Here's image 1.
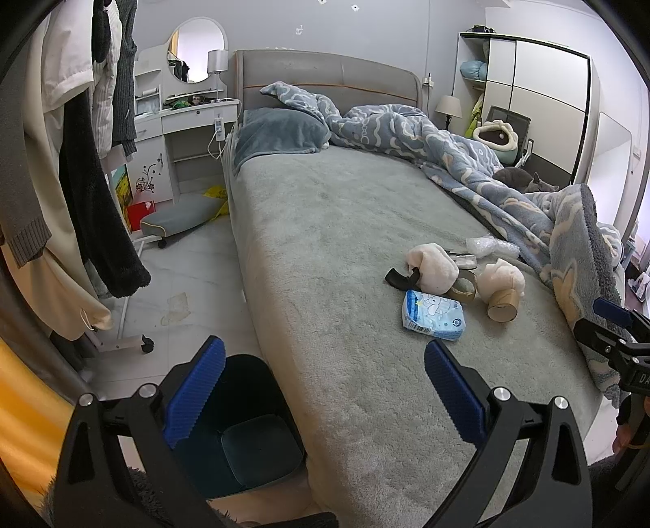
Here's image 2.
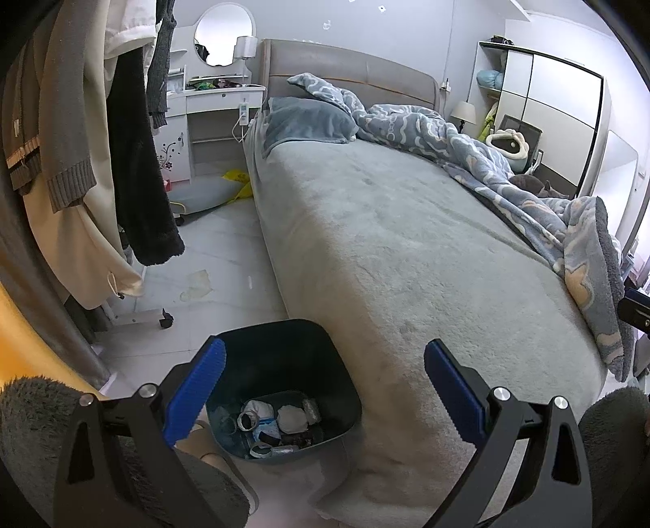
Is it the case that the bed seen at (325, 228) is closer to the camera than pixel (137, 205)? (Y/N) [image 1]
Y
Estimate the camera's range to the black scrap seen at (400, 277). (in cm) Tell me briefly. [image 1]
About 32.0cm.
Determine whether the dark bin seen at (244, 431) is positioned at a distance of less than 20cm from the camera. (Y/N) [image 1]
N
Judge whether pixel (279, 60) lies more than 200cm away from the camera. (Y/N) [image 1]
N
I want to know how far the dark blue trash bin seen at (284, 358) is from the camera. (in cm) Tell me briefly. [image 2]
About 48.3cm.
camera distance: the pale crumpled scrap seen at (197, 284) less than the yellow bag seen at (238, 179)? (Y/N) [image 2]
Y
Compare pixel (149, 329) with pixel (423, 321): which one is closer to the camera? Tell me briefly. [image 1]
Looks like pixel (423, 321).
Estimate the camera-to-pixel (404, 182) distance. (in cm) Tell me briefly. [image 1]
Close to 69.6cm.
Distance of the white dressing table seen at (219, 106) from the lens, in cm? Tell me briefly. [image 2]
Its depth is about 118.2cm.
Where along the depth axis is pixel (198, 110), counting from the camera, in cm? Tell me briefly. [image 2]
Approximately 114.2cm.
